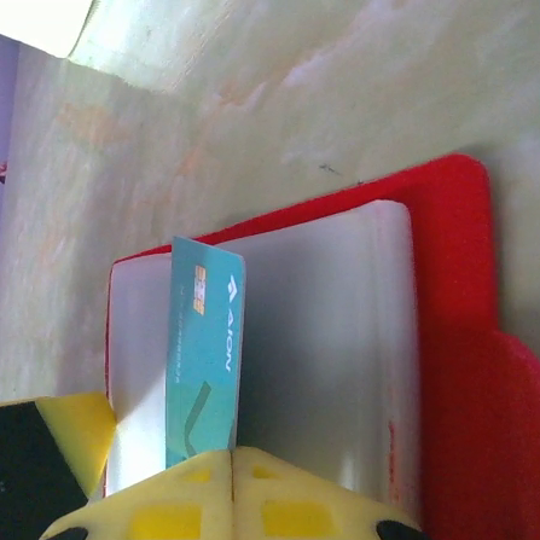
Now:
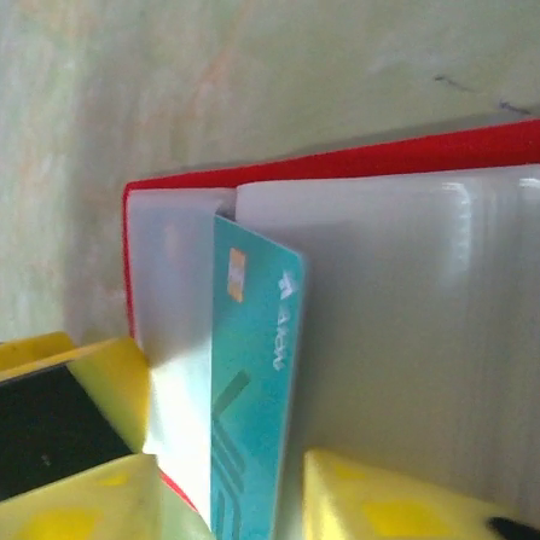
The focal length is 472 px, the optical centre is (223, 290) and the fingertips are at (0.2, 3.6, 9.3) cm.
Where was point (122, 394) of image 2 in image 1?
[83, 436]
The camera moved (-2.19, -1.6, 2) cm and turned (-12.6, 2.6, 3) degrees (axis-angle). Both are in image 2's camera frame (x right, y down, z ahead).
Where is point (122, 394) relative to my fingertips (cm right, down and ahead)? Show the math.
Same point in image 1: (83, 436)
Lens distortion: small
Corrected for the turn = (83, 436) rotated by (12.6, -2.6, -3) degrees = (71, 336)
Shift in y = 336 - 394 = -58 px
Pixels from centre = 336 - 290 = 46 px
Depth = (focal length · move down - pixels from centre · move ahead) / shift = (472 · (-1.6) - 46 · 2) / (-58) = (-755.2 - 92) / (-58) = -847.2 / (-58) = 14.6 cm
Right of the camera = (x - centre x) · depth / focal length = (122 - 223) · 14.6 / 472 = -3.1 cm
Down from the camera = (y - centre y) · depth / focal length = (394 - 290) · 14.6 / 472 = 3.2 cm
From the fingertips = (right, down, depth) - fingertips = (-3.1, 3.2, 14.6) - (0.2, 3.6, 9.3) = (-3.3, -0.4, 5.3) cm
If I closed now, would that point be between the fingertips? no
